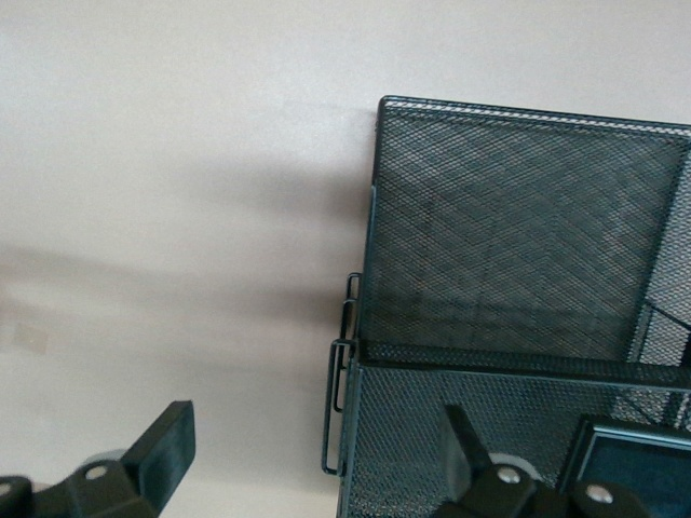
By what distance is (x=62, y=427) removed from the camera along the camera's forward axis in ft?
1.310

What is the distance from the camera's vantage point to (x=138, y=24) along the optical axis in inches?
12.20

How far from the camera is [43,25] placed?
12.25 inches

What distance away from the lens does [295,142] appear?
1.080 ft

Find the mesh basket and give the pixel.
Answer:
(507, 248)

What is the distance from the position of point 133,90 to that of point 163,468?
0.298 meters

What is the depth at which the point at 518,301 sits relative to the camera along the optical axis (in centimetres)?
35.6

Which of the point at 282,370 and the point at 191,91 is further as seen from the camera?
the point at 282,370

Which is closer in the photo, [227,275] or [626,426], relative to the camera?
[626,426]

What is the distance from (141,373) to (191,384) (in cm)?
4.7

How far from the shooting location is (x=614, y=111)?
1.047ft

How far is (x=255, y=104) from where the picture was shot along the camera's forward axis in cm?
32.2

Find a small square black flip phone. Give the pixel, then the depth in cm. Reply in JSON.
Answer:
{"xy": [637, 475], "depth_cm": 23.7}

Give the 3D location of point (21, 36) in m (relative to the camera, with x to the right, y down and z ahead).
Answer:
(-0.247, -0.170, 0.313)

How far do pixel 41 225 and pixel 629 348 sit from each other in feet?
1.697

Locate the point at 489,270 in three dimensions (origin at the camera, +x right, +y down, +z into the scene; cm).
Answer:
(11.8, 0.8, 34.9)

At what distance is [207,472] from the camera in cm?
40.9

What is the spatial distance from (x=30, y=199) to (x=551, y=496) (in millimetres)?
411
